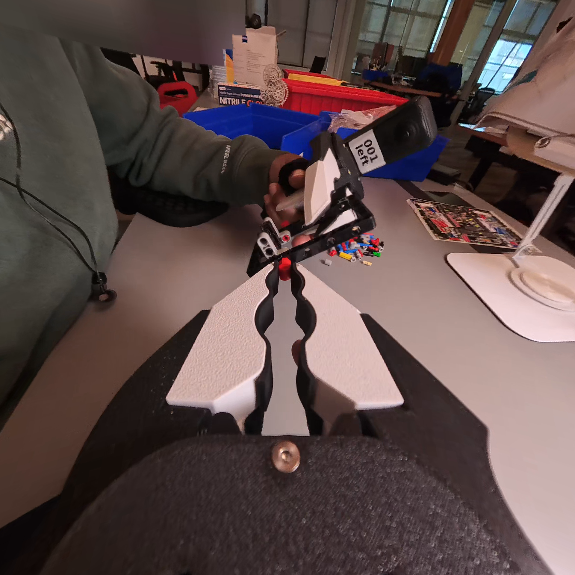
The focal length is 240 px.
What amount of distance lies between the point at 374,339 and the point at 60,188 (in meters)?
0.29

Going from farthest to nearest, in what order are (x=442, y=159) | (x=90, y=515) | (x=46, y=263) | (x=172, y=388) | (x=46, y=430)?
1. (x=442, y=159)
2. (x=46, y=263)
3. (x=46, y=430)
4. (x=172, y=388)
5. (x=90, y=515)

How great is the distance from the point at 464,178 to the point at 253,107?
9.745 ft

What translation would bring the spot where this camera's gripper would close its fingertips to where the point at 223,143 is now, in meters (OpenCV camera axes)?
(-0.094, -0.198, 0.203)

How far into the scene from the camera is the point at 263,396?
0.08 m

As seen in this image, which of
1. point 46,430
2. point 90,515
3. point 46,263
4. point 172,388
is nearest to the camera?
point 90,515

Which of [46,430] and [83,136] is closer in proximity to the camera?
[46,430]

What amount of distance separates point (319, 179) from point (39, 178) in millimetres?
229

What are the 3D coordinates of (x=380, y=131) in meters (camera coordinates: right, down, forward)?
(0.095, -0.160, 0.247)

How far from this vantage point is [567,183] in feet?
1.01

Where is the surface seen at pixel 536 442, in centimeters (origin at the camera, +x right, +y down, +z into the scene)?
(20.2, 12.6, 19.6)

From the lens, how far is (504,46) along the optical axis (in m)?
4.19

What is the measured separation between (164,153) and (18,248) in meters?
0.24

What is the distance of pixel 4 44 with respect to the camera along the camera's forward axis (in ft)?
0.60

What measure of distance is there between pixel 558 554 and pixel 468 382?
110 mm

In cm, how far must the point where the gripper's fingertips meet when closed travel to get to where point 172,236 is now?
26.0

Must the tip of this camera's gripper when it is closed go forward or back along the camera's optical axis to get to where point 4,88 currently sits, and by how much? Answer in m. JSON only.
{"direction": "forward", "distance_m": 0.027}

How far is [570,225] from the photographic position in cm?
161.8

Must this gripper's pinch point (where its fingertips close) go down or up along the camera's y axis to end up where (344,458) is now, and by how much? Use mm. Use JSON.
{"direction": "down", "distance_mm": 49}

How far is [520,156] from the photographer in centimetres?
32.4

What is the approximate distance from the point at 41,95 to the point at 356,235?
0.948ft

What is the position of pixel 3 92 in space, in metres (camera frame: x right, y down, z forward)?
(-0.211, -0.145, 0.179)

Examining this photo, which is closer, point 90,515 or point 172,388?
point 90,515

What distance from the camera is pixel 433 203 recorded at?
54.0 cm

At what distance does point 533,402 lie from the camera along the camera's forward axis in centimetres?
22.2

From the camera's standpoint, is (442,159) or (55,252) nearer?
(55,252)

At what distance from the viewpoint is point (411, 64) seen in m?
3.94
